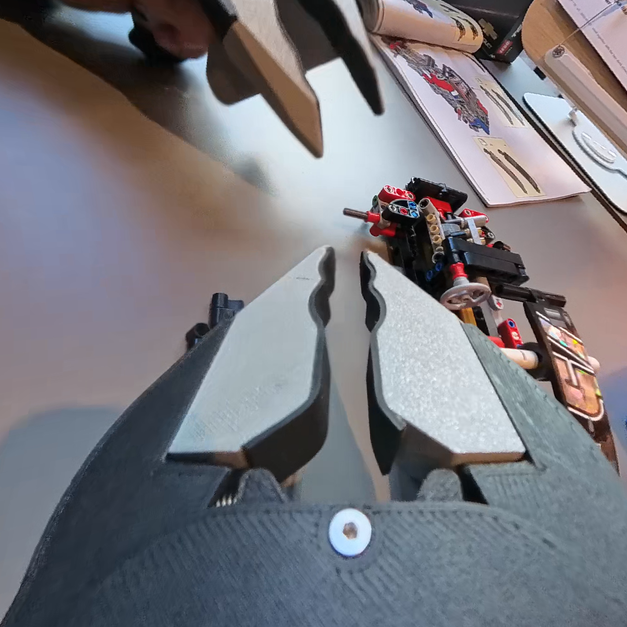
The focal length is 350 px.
Estimate the true distance between the spot at 272,316 and the spot at 330,435. (in inches) Digits only. Answer: 3.5
Which is the far one, the spot at 508,77 or the spot at 292,350? Answer: spot at 508,77
what is distance of the spot at 231,609 to the camera
(in inches) Digits only. Answer: 1.8
